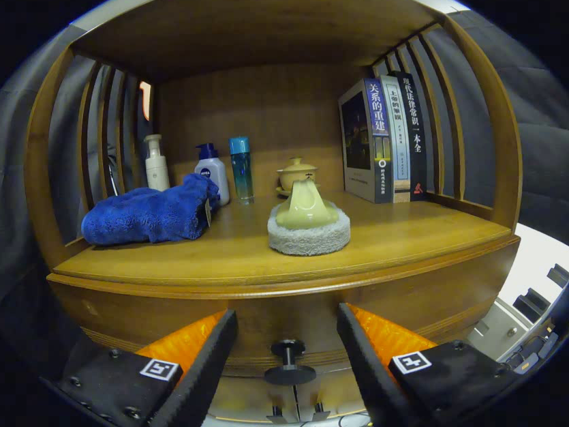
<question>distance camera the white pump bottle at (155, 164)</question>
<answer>39.0 cm.</answer>
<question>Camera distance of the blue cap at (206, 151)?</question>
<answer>40.6 cm.</answer>
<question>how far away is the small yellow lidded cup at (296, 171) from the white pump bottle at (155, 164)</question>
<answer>28.5 cm.</answer>
